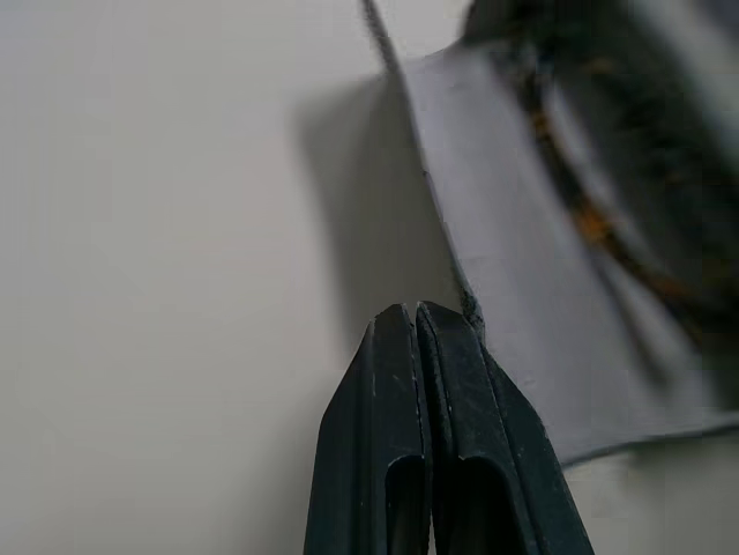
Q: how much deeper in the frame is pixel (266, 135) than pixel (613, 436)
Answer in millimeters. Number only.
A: 65
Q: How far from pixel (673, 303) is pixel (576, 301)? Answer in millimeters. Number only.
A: 24
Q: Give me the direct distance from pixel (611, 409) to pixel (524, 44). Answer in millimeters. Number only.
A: 119
